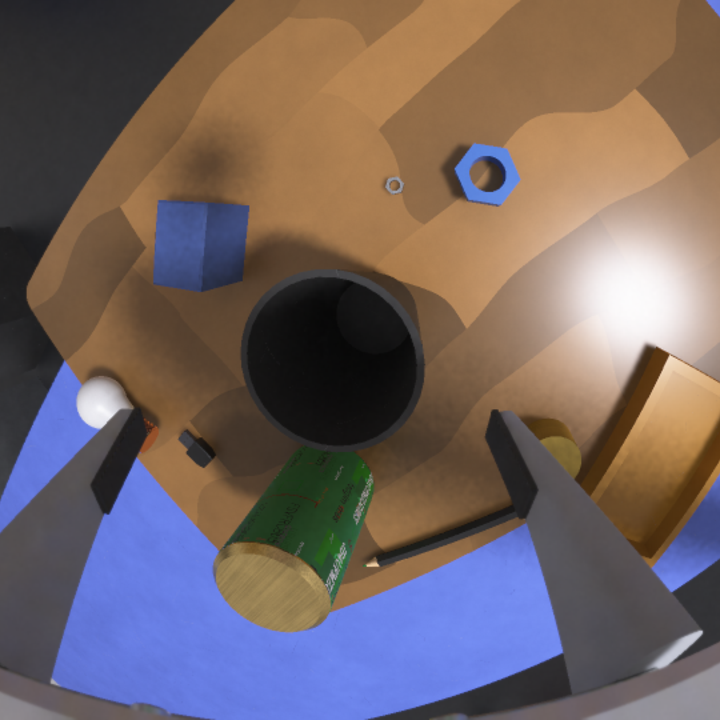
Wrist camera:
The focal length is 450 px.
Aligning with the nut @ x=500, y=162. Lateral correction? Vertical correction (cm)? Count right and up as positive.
[+9.8, +6.8]
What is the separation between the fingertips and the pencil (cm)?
22.1
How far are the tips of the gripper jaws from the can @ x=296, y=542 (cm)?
10.7
